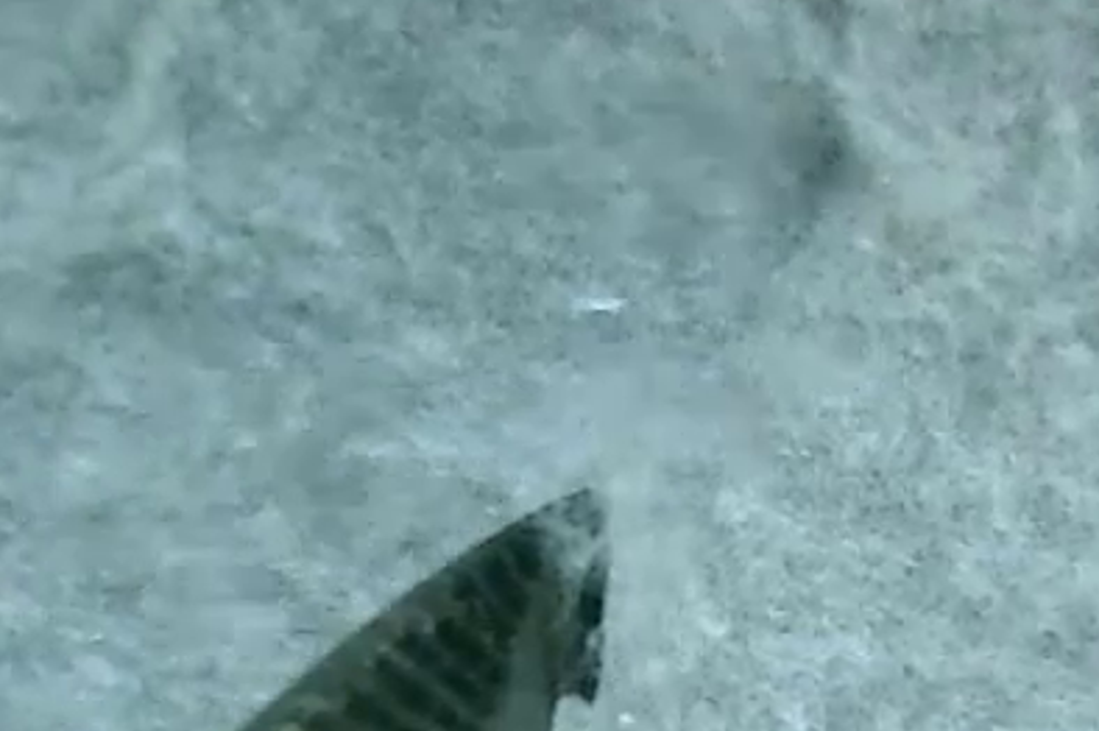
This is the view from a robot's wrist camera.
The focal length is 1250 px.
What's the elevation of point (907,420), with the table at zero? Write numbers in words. Zero centimetres.
